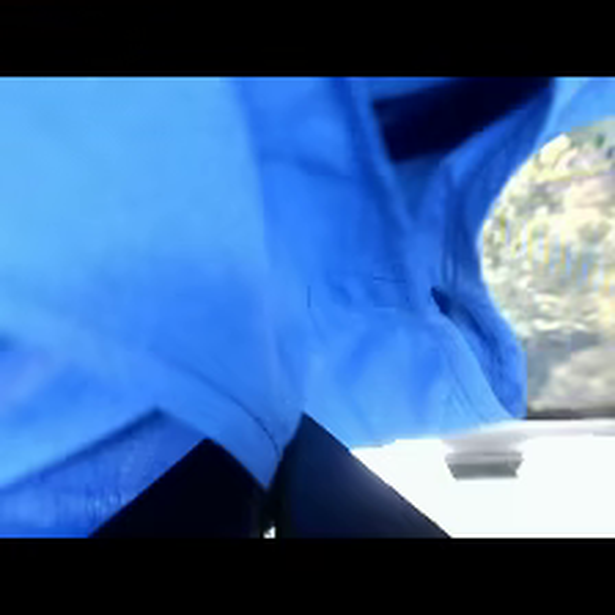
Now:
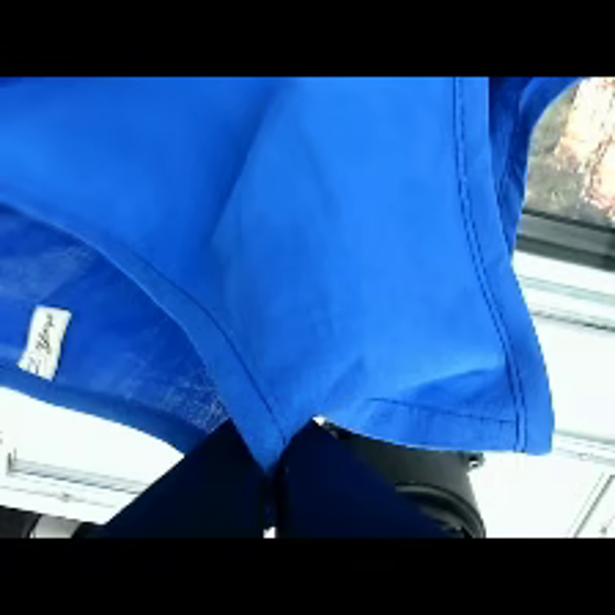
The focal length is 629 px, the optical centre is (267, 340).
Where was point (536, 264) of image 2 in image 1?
out of view
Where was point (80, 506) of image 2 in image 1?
out of view
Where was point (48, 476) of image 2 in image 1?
out of view
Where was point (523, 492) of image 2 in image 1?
out of view
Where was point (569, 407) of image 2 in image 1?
out of view
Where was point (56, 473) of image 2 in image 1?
out of view
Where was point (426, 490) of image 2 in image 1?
out of view
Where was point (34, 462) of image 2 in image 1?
out of view
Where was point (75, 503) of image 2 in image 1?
out of view
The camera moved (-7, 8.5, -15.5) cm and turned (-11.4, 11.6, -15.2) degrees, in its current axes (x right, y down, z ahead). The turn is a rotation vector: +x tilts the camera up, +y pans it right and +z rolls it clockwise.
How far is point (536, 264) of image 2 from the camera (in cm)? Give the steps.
Match in image 1: out of view, so can't triangulate
Estimated depth: about 39.7 cm
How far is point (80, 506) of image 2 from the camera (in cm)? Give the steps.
Match in image 1: out of view, so can't triangulate
Estimated depth: about 52.8 cm
